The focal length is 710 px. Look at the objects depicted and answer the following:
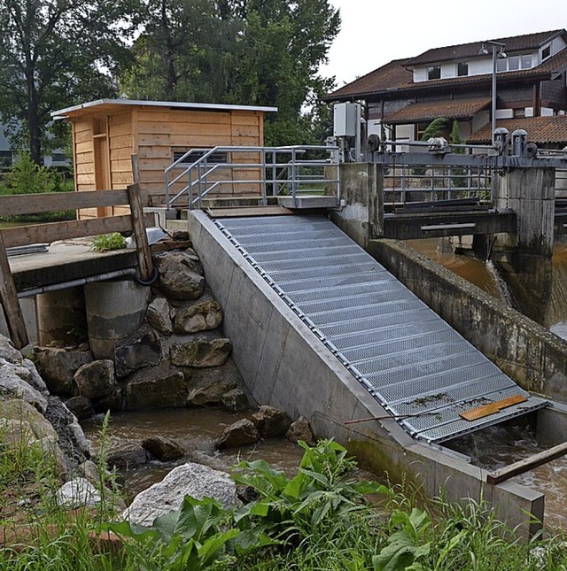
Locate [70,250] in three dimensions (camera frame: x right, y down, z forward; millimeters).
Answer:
(-3776, -612, 12508)

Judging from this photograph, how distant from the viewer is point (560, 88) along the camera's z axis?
1470 inches

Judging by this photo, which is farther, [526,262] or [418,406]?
[526,262]

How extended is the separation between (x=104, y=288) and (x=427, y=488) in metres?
6.36

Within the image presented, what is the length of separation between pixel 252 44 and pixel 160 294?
26.2m

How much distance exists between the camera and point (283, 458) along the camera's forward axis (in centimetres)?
908

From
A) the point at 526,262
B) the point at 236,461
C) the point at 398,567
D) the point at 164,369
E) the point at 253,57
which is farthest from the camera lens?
the point at 253,57

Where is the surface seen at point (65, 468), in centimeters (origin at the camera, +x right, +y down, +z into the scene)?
(-142, 119, 457)

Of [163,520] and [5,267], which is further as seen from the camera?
[5,267]

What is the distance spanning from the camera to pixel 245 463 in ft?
14.1

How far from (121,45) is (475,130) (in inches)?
758

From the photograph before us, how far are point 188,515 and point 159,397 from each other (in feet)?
24.9

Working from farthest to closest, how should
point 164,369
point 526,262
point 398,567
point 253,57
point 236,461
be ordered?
point 253,57
point 526,262
point 164,369
point 236,461
point 398,567

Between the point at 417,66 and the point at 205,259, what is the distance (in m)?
32.8

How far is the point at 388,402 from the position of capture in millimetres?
9102

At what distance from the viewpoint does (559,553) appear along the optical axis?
4.03 meters

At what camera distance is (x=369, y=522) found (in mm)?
4008

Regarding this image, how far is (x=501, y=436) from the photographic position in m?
9.52

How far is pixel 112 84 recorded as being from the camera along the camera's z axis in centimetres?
3812

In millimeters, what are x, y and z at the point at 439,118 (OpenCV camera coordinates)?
(8088, -8660, 36500)

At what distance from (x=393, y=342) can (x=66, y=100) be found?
101 feet

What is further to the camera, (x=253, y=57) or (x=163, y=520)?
(x=253, y=57)

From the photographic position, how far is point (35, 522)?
11.2ft
